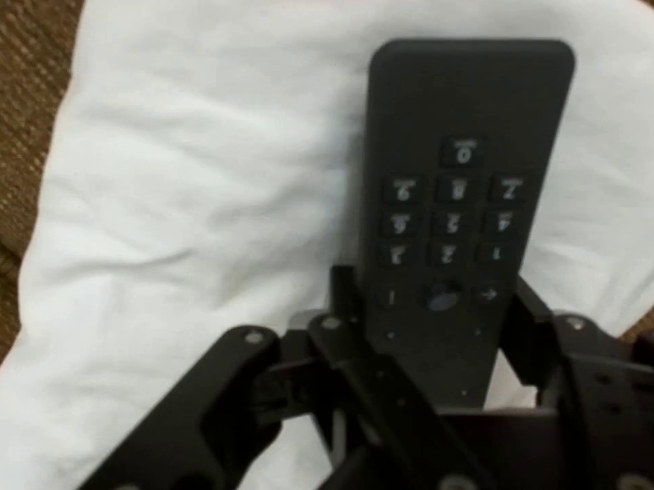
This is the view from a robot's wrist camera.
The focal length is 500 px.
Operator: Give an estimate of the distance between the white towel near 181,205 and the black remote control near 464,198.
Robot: 7.9 cm
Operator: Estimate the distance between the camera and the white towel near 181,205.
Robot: 14.5 cm
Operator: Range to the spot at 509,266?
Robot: 14.0 cm
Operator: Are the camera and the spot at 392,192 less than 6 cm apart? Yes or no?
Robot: No
